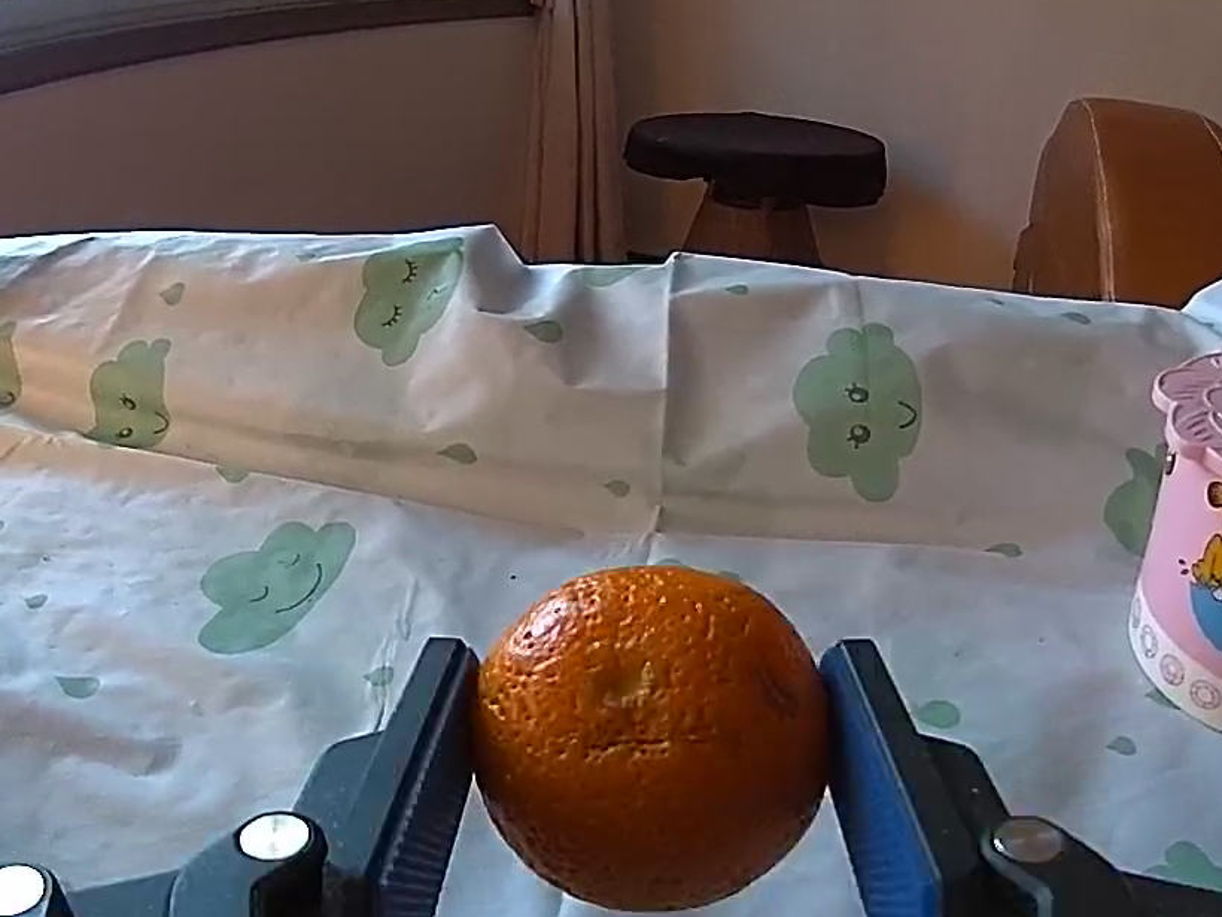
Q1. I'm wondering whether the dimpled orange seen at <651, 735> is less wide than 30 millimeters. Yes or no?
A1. No.

